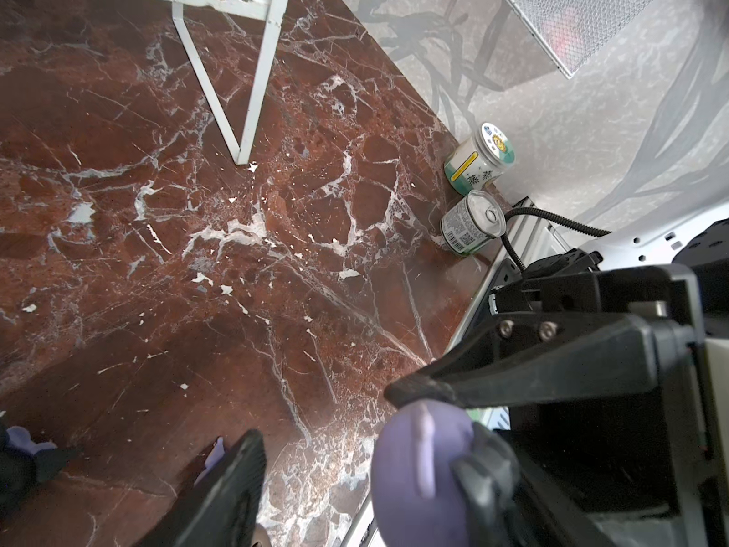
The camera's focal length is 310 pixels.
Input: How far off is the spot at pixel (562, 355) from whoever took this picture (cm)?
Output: 9.1 centimeters
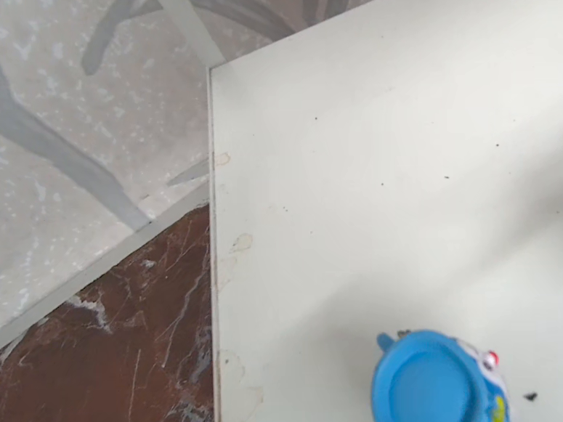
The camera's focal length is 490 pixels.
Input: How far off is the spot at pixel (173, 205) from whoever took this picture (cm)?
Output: 48.7 centimeters
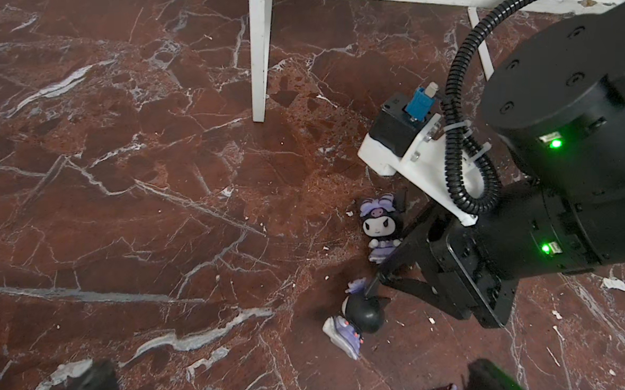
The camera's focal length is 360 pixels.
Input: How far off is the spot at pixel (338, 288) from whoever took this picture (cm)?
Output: 32.8 centimeters
